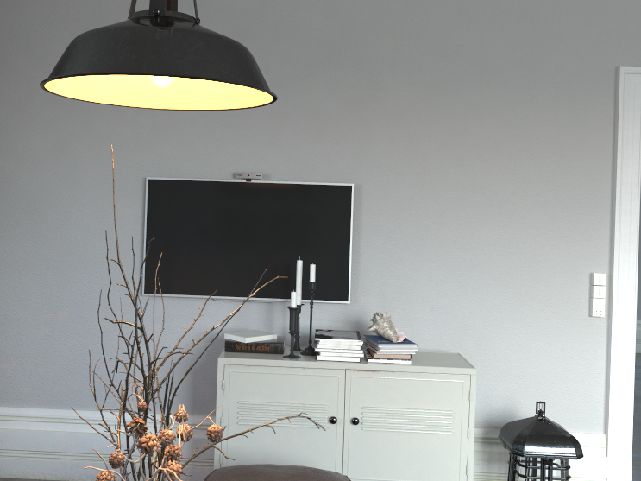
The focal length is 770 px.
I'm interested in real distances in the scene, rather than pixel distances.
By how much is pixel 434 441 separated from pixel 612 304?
121 cm

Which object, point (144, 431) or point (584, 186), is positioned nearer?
point (144, 431)

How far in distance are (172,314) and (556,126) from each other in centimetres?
219

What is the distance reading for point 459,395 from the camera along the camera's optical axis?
11.3ft

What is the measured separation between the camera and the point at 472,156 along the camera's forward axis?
12.9 feet

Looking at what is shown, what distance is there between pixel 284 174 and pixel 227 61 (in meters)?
2.45

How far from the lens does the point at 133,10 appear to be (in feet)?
5.34

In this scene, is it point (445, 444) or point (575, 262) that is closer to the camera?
point (445, 444)

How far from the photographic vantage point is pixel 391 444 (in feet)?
11.3

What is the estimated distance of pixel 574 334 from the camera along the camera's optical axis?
398 centimetres

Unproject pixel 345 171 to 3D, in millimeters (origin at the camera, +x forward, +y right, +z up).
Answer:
(3927, 127, 355)

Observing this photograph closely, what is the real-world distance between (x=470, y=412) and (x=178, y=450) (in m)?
2.18

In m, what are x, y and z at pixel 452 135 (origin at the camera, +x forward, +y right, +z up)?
(3.93, 0.67, 0.54)

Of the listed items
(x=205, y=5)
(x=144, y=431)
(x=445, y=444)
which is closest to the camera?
(x=144, y=431)

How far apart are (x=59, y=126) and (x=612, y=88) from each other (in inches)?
112

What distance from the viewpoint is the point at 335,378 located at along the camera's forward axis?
3.44 m

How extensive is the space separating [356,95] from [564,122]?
1059 mm

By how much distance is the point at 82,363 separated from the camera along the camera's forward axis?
155 inches

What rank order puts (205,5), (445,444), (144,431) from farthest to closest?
(205,5), (445,444), (144,431)

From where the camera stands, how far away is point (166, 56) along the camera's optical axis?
4.62 feet

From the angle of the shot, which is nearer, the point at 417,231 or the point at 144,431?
the point at 144,431

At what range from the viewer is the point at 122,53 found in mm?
1405

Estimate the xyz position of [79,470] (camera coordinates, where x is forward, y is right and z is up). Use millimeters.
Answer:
(3920, -1238, -1180)
